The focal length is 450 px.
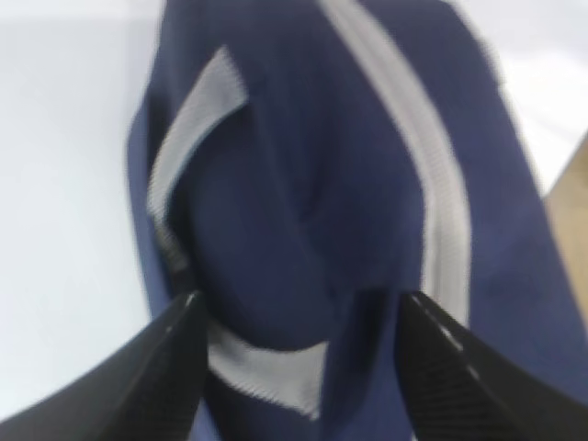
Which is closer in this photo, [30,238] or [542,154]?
[30,238]

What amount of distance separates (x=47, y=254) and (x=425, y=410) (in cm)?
29.8

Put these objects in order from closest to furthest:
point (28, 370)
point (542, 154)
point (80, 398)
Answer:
1. point (80, 398)
2. point (28, 370)
3. point (542, 154)

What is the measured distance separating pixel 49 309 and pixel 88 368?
0.050 meters

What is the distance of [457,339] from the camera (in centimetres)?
9.1

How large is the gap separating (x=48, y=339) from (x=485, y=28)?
1.405 feet

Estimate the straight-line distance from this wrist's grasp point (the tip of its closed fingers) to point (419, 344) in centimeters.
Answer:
3.2

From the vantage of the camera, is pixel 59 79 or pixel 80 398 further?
pixel 59 79

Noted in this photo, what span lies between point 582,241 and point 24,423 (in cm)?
147.7

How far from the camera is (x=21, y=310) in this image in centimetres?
31.2

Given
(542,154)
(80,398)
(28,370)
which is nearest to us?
(80,398)

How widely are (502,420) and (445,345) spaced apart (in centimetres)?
2.3

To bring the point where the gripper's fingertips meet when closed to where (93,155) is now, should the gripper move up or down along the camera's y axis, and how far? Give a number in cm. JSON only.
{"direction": "up", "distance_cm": 7.1}

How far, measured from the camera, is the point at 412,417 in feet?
0.350

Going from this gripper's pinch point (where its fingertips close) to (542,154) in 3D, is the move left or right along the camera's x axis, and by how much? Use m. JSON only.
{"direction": "right", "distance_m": 0.216}

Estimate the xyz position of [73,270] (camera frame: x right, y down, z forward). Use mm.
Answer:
(-155, 46, 320)

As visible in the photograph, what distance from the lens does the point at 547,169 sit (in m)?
0.401

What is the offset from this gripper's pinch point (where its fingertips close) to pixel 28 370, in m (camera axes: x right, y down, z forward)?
(-0.183, 0.077, 0.190)

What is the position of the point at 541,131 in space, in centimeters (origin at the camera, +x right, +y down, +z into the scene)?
(21.9, -6.5, 40.3)

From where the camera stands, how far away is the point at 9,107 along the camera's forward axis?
1.061ft

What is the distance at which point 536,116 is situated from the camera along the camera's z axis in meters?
0.404

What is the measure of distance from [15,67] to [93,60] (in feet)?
0.174

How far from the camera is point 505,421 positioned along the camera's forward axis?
6.6cm

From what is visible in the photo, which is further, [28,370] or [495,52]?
[495,52]

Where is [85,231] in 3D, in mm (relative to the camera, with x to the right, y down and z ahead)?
(-148, 19, 324)

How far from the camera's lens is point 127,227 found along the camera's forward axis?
32.8 cm

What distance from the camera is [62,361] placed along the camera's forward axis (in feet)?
1.029
